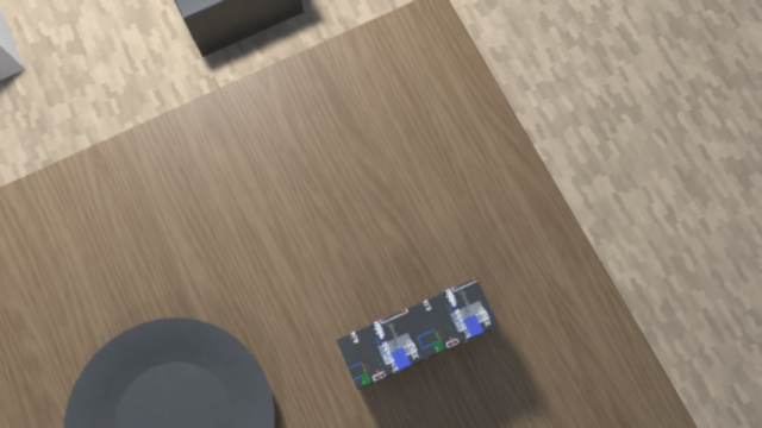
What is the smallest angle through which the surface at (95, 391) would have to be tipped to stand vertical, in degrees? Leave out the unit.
66

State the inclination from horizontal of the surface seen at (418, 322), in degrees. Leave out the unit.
0

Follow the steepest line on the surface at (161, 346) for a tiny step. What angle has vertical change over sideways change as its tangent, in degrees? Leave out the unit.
22

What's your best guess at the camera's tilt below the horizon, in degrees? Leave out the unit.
76

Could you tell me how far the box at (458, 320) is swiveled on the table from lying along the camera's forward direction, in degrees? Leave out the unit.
66

